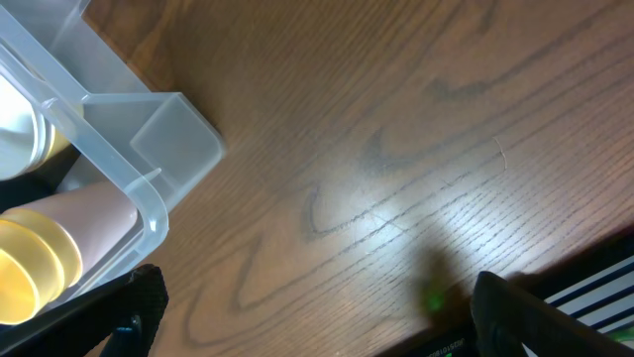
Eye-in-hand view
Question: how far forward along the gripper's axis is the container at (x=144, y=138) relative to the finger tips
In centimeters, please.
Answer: Something like 21.8 centimeters.

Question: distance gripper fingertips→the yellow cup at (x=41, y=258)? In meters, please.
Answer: Something like 0.219 meters.

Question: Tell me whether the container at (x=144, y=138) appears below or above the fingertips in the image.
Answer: In the image, the container at (x=144, y=138) is above the fingertips.

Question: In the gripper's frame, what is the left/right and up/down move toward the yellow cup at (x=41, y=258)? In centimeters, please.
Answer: Shift 18.4 centimeters to the left and 6.7 centimeters down.

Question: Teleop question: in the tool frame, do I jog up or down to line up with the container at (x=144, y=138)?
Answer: To aim directly at the container at (x=144, y=138), the end effector must shift, in its own frame, down.

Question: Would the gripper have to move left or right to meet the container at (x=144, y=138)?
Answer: The container at (x=144, y=138)? left.

